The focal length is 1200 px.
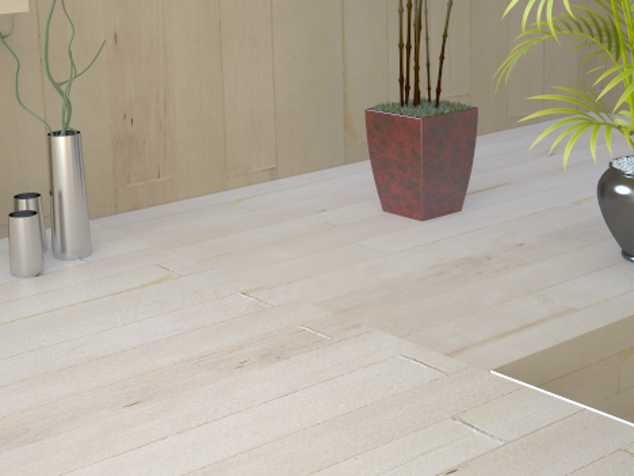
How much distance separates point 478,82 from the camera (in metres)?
3.94

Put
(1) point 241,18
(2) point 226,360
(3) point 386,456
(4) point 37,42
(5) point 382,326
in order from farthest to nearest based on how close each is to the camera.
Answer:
(1) point 241,18 → (4) point 37,42 → (5) point 382,326 → (2) point 226,360 → (3) point 386,456

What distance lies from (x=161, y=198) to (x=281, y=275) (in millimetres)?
724

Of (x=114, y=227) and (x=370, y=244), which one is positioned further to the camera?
(x=114, y=227)

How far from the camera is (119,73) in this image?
3040 millimetres

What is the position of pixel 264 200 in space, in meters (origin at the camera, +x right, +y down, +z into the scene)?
(-0.14, -0.10, 3.23)

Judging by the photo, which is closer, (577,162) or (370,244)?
(370,244)

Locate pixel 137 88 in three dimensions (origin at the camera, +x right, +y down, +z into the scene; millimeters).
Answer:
(-468, -388, 3086)

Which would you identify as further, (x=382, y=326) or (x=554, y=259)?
(x=554, y=259)

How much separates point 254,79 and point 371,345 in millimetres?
1325

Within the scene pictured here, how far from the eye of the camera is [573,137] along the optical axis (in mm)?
2434

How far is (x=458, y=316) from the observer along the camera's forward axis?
2332 millimetres

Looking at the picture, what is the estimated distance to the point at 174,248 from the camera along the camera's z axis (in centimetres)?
281

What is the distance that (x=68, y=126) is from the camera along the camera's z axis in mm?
2694

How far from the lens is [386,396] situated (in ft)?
6.49

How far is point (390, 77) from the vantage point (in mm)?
3671

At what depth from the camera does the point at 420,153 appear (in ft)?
9.53

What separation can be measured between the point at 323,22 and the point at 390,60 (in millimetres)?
303

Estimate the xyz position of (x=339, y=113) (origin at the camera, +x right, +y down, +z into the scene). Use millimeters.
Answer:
(66, -372, 3562)

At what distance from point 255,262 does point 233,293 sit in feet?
0.70

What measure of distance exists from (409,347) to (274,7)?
1.45 metres

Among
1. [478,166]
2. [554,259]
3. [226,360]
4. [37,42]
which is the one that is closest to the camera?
[226,360]

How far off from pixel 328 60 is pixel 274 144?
1.00ft
